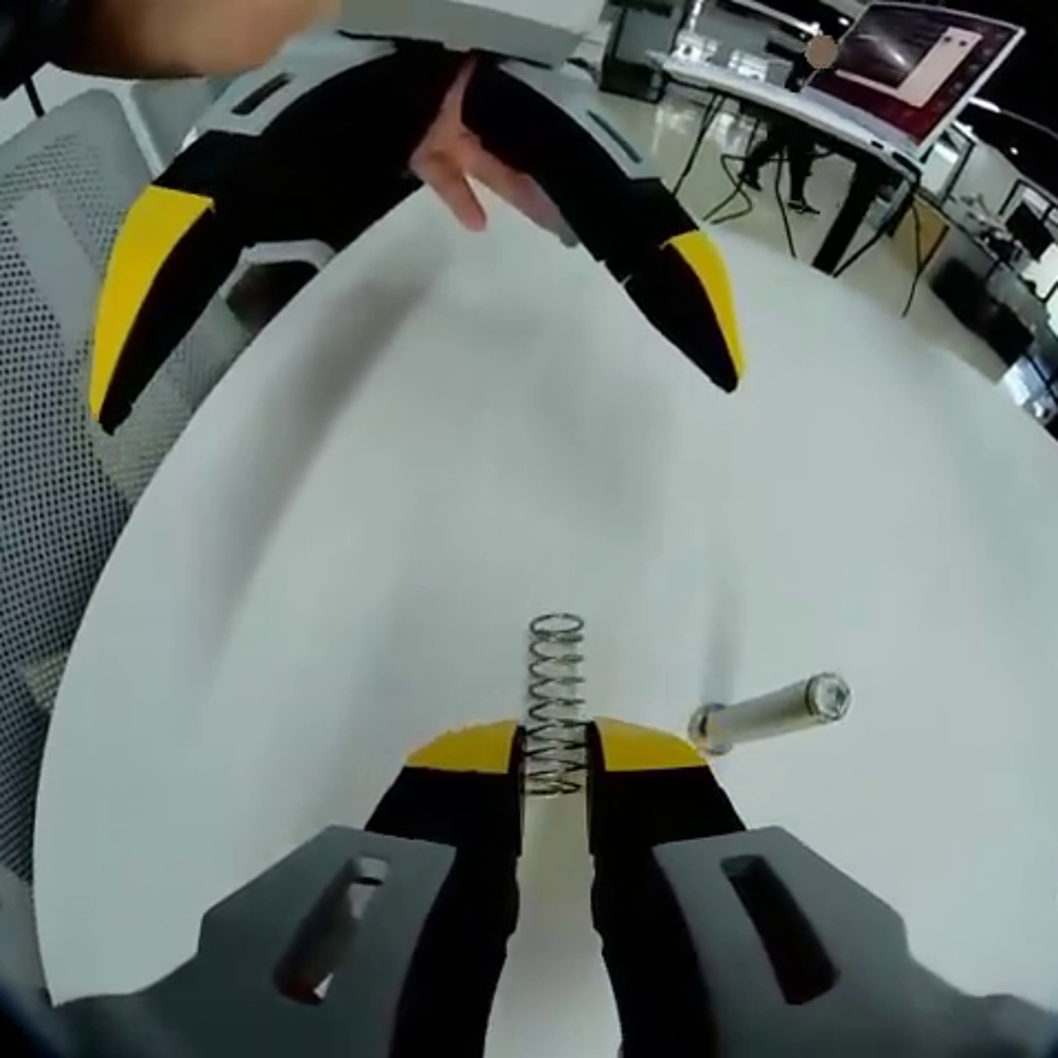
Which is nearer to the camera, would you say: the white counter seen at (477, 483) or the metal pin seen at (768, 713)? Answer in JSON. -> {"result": "metal pin"}
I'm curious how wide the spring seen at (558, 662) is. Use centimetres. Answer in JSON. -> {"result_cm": 1.6}
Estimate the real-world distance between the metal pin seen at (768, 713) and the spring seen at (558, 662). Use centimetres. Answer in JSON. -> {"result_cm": 6.2}
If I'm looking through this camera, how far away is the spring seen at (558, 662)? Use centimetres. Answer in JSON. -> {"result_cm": 13.4}
